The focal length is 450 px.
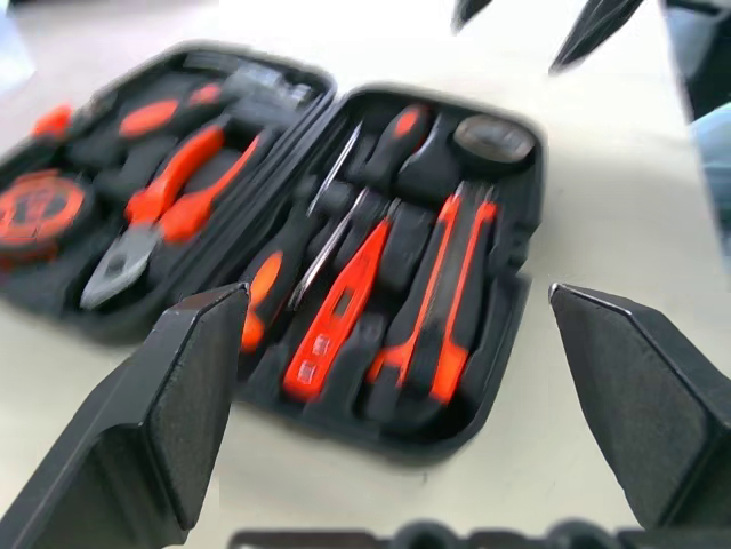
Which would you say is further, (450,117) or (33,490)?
(450,117)

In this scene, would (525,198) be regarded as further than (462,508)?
Yes

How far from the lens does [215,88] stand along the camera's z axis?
0.314 m

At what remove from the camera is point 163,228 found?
0.230m

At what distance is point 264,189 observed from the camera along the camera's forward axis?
0.248m

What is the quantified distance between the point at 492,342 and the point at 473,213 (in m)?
0.082

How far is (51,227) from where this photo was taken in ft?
0.734

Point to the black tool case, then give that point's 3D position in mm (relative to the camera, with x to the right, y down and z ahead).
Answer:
[339,262], at (-13, -7, 232)

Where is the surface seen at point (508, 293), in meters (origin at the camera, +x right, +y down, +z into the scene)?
(0.069, 0.008, 0.216)

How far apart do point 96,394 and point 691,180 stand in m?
0.388

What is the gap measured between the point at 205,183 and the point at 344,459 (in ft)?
0.559

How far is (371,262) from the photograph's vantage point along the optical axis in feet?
0.745

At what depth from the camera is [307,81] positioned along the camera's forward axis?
0.335 metres

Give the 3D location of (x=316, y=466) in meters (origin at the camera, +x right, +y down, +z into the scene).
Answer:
(-0.020, 0.079, 0.186)

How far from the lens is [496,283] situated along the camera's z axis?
0.722 feet

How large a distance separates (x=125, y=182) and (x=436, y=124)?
7.81 inches

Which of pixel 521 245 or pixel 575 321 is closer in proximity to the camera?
pixel 575 321

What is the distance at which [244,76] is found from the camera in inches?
13.02
